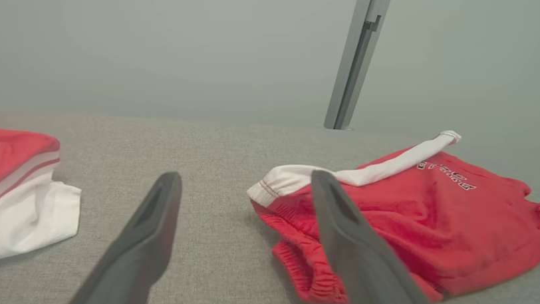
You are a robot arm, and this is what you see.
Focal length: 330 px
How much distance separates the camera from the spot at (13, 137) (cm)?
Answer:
24.2 cm
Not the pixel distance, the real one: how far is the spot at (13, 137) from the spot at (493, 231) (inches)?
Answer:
15.0 in
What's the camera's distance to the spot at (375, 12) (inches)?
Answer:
27.3 in
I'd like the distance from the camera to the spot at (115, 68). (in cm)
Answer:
63.9 cm
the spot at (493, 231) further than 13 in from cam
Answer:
nope
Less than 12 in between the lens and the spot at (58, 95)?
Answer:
nope
